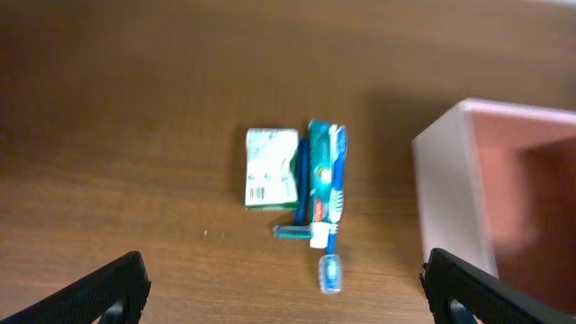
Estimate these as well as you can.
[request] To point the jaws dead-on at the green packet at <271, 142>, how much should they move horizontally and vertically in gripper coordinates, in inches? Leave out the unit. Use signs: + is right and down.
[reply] (-0.7, 1.9)
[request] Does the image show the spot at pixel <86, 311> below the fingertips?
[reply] yes
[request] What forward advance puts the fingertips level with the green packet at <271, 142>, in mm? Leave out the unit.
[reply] 222
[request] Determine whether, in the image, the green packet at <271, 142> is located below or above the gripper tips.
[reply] above
